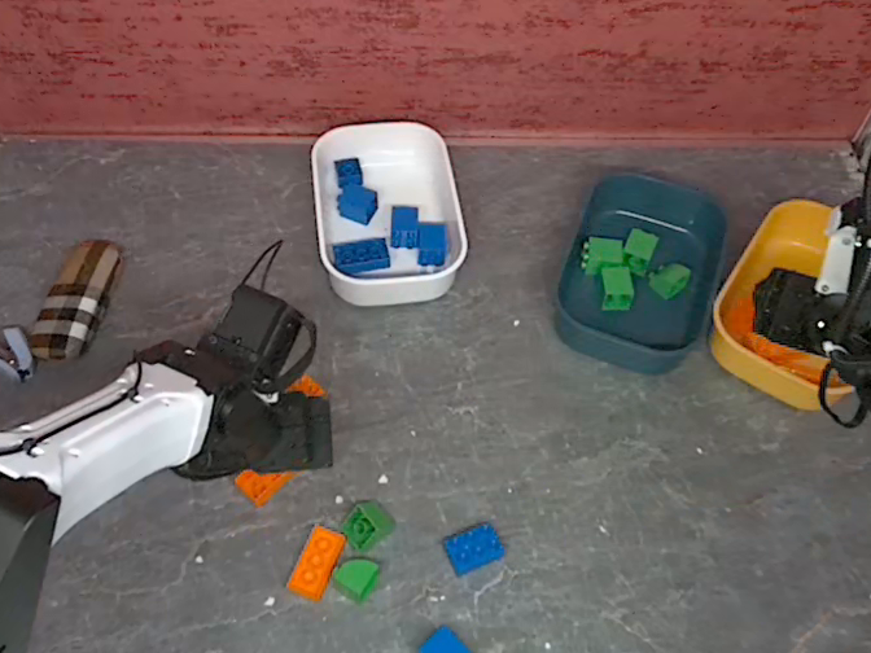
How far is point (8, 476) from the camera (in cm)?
49.0
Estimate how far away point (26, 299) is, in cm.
108.2
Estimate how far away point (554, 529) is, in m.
0.913
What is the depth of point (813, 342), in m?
0.824
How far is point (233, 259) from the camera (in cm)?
112.2
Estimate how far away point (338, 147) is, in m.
1.163
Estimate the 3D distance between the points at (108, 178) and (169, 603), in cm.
55.8
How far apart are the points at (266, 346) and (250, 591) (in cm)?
26.8
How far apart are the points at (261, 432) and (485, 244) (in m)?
0.443
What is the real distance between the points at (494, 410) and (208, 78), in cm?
54.7
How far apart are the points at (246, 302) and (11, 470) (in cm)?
28.9
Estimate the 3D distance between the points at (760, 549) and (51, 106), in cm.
99.0
